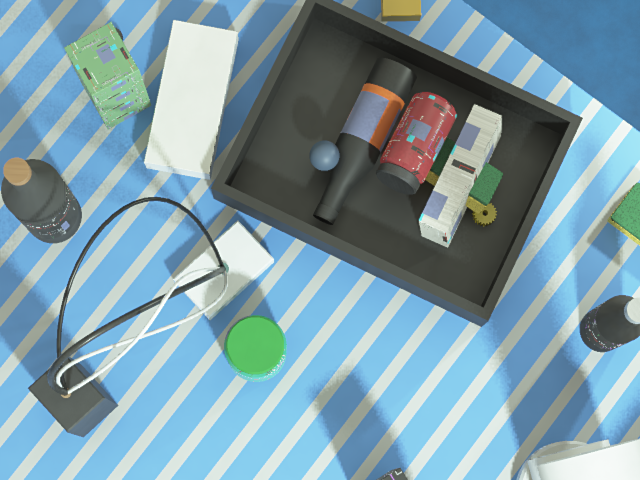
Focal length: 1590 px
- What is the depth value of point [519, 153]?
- 2.16 m or so.
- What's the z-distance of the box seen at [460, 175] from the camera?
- It's about 2.07 m away.
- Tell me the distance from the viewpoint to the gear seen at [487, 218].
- I'd estimate 2.13 m.
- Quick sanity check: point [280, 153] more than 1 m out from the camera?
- yes
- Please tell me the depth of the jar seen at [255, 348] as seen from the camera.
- About 2.01 m.
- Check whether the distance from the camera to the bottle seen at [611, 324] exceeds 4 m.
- no
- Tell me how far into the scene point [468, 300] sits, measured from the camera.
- I'd estimate 2.06 m.
